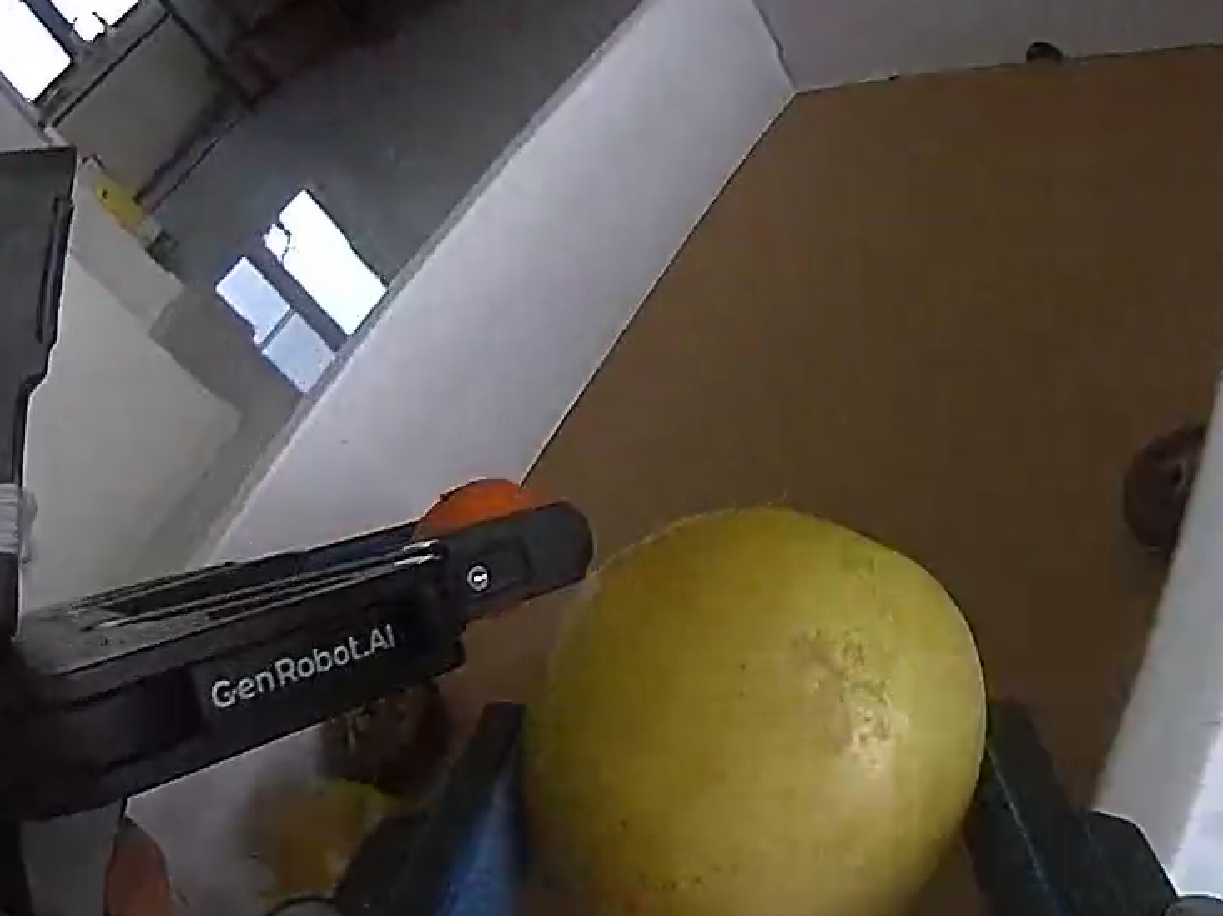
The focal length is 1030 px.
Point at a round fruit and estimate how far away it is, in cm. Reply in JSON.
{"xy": [754, 728], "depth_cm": 9.4}
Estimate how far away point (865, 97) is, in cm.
48.2
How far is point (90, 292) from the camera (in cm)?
166.8
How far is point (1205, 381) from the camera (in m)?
0.283
